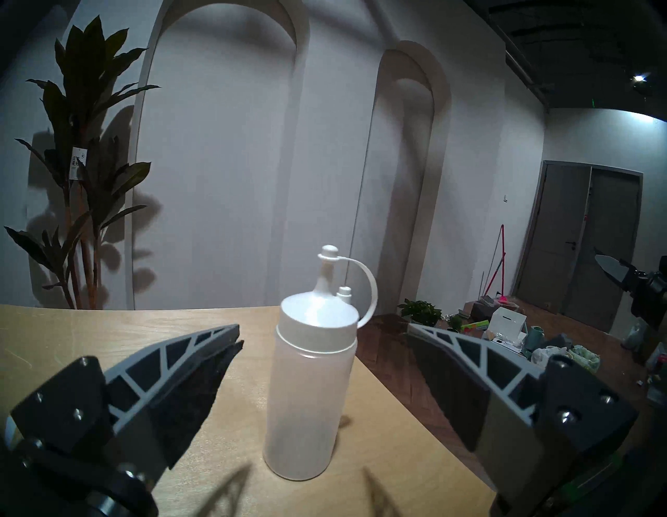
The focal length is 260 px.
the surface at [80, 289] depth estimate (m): 1.0
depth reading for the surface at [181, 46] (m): 1.1
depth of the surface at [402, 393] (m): 1.3
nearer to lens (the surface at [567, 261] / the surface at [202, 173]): surface at [202, 173]
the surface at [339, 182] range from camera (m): 1.6
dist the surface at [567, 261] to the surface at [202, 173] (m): 4.5
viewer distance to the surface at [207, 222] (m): 1.4
